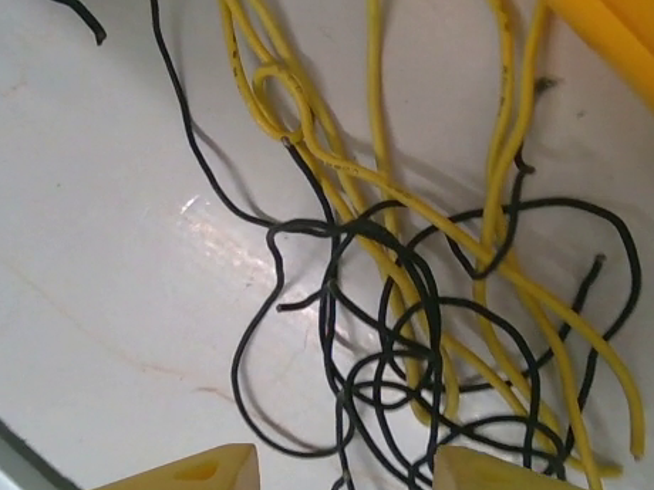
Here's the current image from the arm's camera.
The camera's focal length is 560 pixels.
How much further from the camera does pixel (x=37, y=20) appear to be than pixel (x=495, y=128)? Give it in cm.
4.1

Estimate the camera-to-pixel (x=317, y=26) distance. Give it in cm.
13.8

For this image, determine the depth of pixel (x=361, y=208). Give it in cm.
13.7

